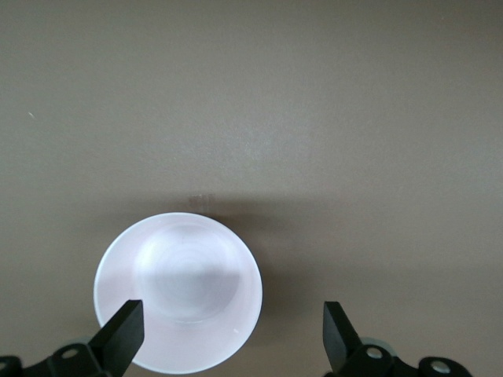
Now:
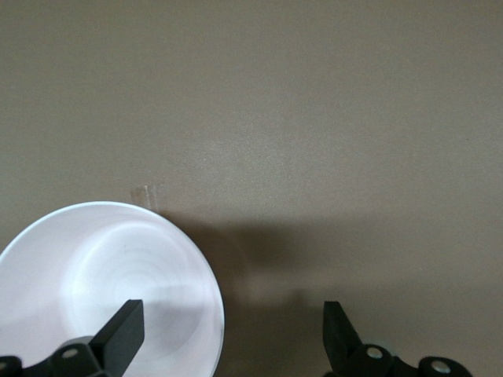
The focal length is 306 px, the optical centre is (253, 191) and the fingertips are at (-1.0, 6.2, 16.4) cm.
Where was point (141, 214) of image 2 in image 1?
[196, 218]
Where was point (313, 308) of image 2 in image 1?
[319, 277]
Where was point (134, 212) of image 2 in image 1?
[191, 218]
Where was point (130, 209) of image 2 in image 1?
[188, 216]
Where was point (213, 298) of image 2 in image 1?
[249, 274]
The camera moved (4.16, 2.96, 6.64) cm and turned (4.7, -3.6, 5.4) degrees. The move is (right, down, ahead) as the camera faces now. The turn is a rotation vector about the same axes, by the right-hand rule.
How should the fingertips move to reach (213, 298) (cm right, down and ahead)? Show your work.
Same point in image 1: (249, 274)
Lens distortion: small
With the camera's turn undone = (249, 274) rotated by (-4.7, 3.6, -5.4) degrees = (278, 301)
Parallax in x = 278 - 213 = 65 px
Pixels from centre = 278 - 253 = 25 px
Depth = (focal length · move right - pixels from centre · move ahead) / parallax = (306 · 4.16 - 25 · 6.64) / 65 = (1272.96 - 166) / 65 = 1106.96 / 65 = 17.0 cm
Right of the camera = (x - centre x) · depth / focal length = (213 - 253) · 17.0 / 306 = -2.2 cm
Down from the camera = (y - centre y) · depth / focal length = (298 - 191) · 17.0 / 306 = 5.9 cm
Offset = (right, down, depth) - fingertips = (-2.2, 5.9, 17.0) - (-1.0, 6.2, 16.4) = (-1.2, -0.3, 0.6) cm
Between the fingers? yes
